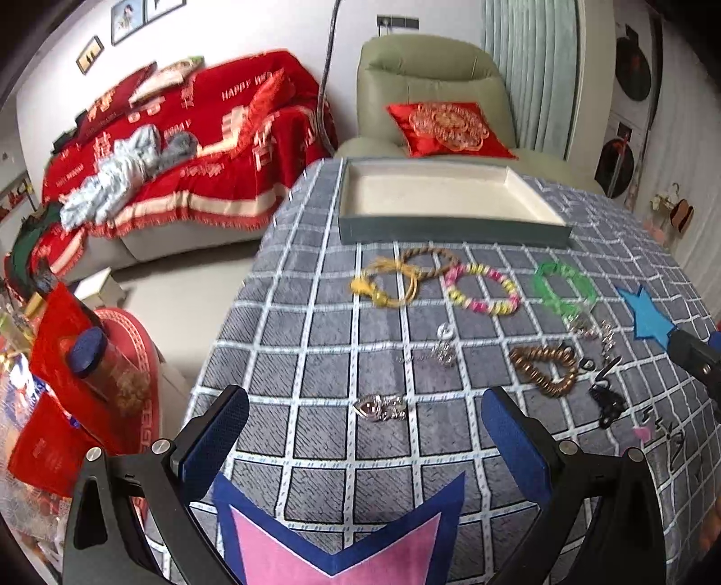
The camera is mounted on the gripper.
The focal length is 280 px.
1. Do you think point (371, 354) or point (392, 245) is closer to the camera?
A. point (371, 354)
B. point (392, 245)
A
2. Distance from camera: which is greater, point (562, 185) or point (485, 200)?
A. point (562, 185)
B. point (485, 200)
A
3. Please compute the straight-line distance between point (371, 354) and point (562, 185).
A. 24 in
B. 44 in
C. 13 in
A
4. am i right that point (588, 220) is further from camera than point (505, 494)
A. Yes
B. No
A
5. Find the depth of point (431, 179).
A. 6 in
B. 17 in
C. 10 in
B
